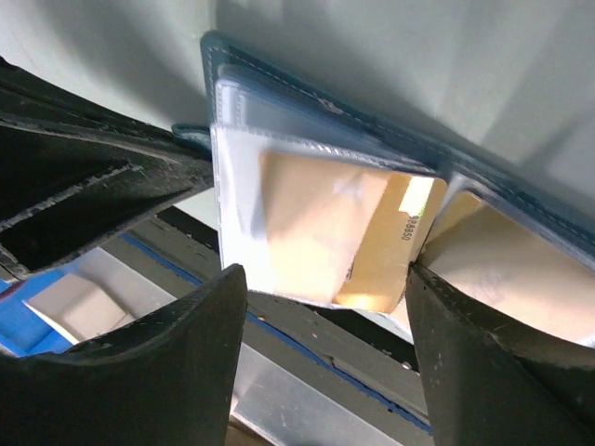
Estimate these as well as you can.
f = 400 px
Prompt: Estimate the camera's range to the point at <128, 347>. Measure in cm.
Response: That's 7.5 cm.

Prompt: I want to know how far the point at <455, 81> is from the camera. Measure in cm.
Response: It's 9.4 cm away.

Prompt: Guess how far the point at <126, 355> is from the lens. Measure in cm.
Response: 6.8 cm.

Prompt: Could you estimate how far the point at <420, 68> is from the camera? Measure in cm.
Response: The depth is 9.7 cm.

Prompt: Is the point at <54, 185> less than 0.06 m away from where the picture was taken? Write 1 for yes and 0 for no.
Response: 0

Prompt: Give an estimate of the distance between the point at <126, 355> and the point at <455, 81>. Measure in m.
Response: Close to 0.091 m.

